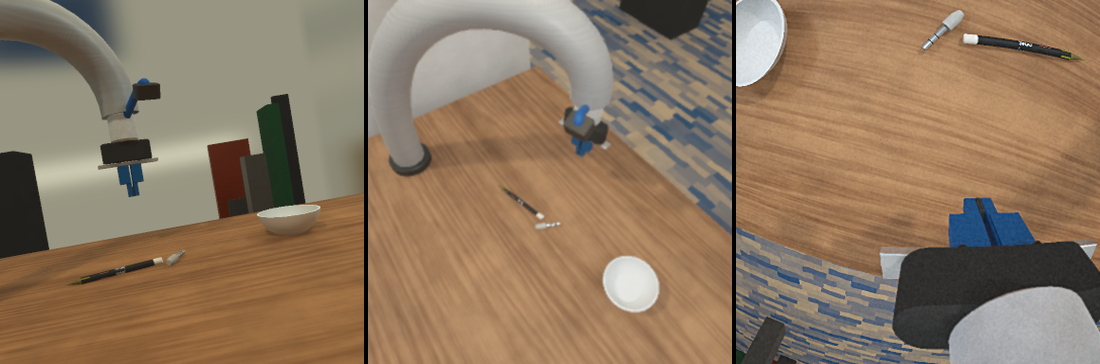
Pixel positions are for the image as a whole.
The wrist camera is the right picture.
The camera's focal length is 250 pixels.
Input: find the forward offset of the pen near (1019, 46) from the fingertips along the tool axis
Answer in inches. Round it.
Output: 3 inches
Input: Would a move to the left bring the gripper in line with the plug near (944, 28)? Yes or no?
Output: Yes
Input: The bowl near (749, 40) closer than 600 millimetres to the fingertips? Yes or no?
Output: Yes
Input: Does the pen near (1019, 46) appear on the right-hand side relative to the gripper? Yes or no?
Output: Yes
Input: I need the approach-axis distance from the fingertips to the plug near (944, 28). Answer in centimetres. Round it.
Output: 9 centimetres
